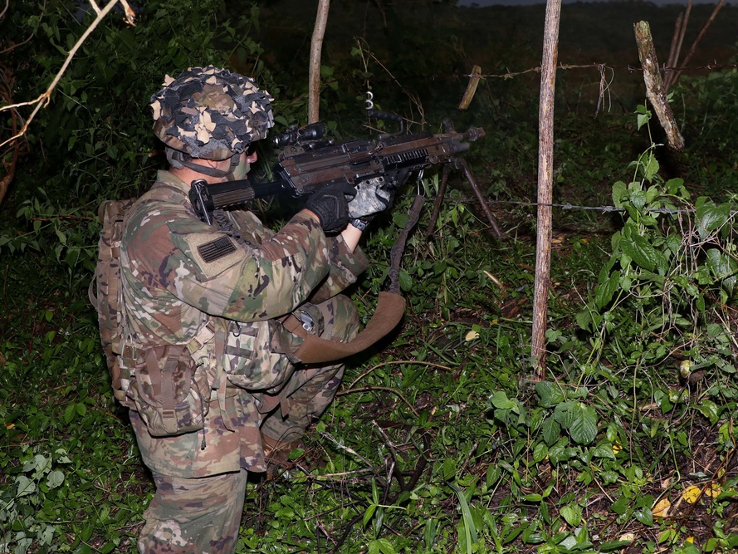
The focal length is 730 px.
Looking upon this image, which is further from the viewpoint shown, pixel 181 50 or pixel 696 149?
pixel 696 149

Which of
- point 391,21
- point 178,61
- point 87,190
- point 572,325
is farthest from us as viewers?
point 391,21

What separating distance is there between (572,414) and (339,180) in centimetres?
140

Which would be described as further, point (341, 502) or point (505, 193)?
point (505, 193)

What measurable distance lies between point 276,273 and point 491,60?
26.3 feet

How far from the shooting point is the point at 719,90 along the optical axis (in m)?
6.76

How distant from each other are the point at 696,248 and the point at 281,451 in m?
2.30

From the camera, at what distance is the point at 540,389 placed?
9.71ft

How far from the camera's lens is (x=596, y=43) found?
44.8 ft

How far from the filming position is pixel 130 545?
3538mm

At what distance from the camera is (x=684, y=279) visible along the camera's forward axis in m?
2.85

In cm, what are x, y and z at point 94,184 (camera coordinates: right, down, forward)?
(-191, -64, 509)

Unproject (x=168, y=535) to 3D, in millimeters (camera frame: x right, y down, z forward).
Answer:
(-843, 1084, 3058)

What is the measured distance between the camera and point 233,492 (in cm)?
319

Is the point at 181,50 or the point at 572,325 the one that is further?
the point at 181,50

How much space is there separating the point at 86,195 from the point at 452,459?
3.53 meters

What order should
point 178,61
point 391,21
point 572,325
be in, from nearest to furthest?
point 572,325 < point 178,61 < point 391,21

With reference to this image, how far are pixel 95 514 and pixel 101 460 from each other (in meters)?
0.39

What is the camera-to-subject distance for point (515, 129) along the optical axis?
7.25 m

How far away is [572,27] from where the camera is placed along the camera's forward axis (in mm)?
14516

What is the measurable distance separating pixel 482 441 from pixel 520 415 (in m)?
0.32

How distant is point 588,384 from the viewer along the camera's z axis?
3.32 metres

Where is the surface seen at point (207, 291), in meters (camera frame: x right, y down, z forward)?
(-0.64, 0.06, 2.88)
